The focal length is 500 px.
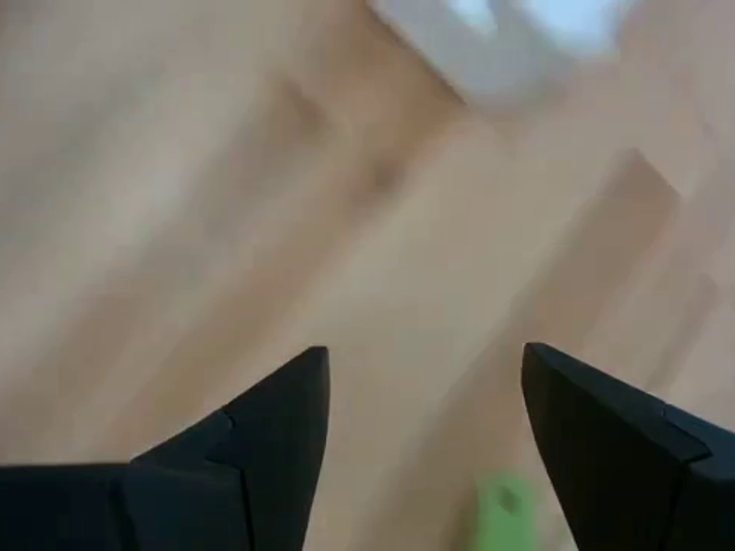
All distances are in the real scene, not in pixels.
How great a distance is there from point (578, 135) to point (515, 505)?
22.3 cm

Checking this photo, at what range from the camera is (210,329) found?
0.241 meters

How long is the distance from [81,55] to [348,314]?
176 mm

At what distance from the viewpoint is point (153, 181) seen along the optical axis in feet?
0.782

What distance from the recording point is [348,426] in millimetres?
255

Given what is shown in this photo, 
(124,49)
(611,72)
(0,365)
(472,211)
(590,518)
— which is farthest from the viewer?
(611,72)

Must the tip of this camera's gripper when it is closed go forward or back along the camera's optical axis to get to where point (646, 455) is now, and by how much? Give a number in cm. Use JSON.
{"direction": "back", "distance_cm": 4.6}

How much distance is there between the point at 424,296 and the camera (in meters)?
0.271

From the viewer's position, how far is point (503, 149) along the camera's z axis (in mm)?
288

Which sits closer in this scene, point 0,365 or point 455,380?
point 0,365

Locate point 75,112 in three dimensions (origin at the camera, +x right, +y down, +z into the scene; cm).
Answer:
(-13.5, -7.5, 23.1)

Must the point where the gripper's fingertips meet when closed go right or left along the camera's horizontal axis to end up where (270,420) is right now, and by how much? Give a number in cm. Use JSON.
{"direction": "left", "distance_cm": 2.6}

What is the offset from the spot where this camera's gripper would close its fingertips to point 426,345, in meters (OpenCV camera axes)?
(0.019, 0.018, 0.160)

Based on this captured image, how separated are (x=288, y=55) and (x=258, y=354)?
0.154 m

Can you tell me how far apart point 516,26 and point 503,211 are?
109 mm

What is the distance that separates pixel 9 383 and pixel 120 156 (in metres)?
0.112

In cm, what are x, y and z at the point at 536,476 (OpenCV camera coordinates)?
(9.8, 11.6, 28.1)

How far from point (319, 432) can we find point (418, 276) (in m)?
0.183

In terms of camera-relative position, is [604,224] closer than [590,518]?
No

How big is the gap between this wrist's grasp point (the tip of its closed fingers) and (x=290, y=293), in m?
0.153

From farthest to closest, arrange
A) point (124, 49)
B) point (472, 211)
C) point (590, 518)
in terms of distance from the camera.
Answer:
point (472, 211)
point (124, 49)
point (590, 518)

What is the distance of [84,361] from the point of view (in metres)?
0.225

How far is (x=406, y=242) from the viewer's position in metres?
0.270

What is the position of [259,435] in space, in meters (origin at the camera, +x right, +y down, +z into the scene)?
(-0.014, 0.021, 0.066)

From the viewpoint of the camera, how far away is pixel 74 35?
0.233 metres

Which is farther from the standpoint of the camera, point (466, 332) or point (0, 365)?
point (466, 332)

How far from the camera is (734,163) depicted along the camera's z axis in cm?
32.8
